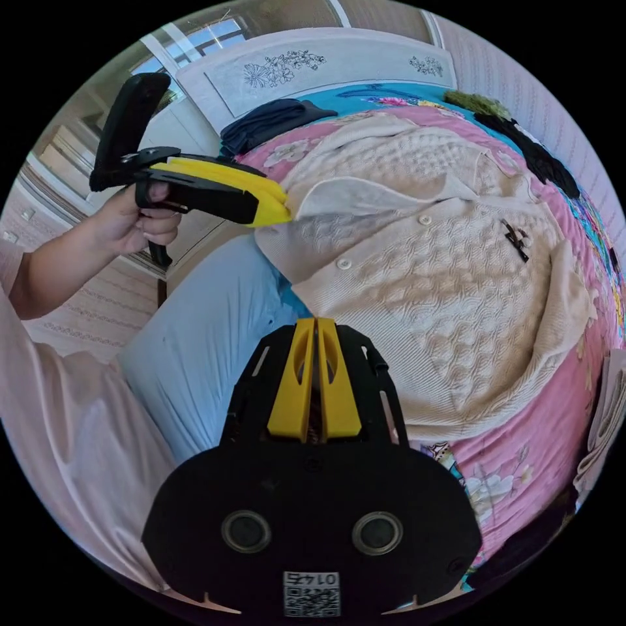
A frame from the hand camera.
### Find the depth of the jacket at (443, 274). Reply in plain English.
It's 21.4 centimeters away.

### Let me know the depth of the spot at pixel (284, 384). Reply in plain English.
The camera is 7.4 centimeters from the spot at pixel (284, 384).

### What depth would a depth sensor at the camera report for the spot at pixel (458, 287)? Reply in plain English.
It's about 20.4 centimeters away.

